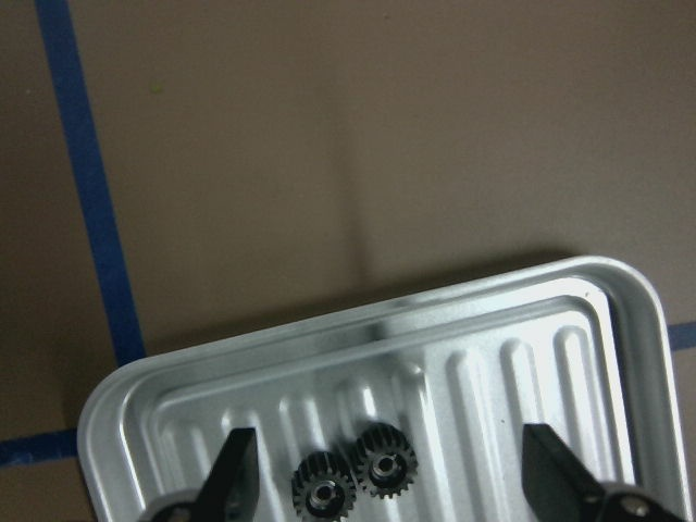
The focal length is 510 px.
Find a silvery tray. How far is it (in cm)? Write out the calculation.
Location: (609, 327)
Edges: (88, 401), (673, 386)
Span in pixels = √((673 - 88)² + (401 - 386)²) = 585 px
Real span ≈ 19.7 cm
Depth = focal length · real span / span in pixels = 510 · 19.7 / 585 = 17.2 cm
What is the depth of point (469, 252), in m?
0.180
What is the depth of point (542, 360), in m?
0.182
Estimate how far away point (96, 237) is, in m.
0.169
